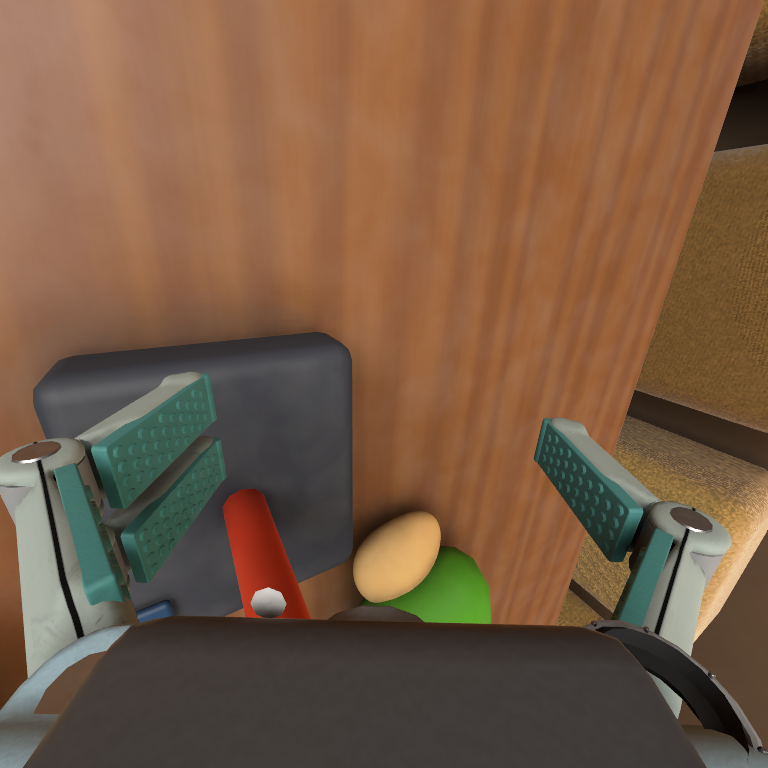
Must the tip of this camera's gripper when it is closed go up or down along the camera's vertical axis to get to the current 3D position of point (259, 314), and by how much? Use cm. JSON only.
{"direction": "up", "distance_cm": 6.3}

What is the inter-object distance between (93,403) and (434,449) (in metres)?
0.27

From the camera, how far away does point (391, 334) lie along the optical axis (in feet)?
0.91

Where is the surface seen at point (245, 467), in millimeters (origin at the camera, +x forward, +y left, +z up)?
(196, 79, -47)

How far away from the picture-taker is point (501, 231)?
29.7cm

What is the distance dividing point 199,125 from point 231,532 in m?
0.21

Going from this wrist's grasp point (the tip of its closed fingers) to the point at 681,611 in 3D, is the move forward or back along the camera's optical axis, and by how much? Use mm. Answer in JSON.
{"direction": "back", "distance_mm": 67}

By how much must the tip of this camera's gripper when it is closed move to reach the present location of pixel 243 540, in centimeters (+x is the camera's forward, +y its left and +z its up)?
(3.7, 6.7, -5.8)

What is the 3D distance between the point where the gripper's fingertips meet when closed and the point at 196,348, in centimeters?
12.1

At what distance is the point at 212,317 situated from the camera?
207 mm

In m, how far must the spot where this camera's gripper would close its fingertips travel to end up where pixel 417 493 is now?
0.25

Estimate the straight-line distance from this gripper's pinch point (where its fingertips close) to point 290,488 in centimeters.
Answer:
11.3

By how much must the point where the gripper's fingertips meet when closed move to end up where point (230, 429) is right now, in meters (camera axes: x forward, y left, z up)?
(0.053, 0.080, -0.006)

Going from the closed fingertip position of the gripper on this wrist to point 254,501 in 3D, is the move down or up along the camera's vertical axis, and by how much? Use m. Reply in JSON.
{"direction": "down", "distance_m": 0.047}

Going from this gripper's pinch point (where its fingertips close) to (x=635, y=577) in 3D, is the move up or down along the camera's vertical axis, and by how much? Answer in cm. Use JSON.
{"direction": "down", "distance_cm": 1.9}

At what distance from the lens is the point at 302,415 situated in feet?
0.67

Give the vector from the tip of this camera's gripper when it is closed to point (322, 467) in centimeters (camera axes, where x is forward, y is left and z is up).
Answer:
(9.2, 3.8, -3.6)

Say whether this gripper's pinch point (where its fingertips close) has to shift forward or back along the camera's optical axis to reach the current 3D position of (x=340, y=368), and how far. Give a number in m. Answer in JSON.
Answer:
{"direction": "forward", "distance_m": 0.074}

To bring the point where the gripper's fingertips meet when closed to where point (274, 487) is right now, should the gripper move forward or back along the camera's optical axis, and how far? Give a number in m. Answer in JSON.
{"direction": "forward", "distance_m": 0.079}

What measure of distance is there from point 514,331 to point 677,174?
28.5 centimetres
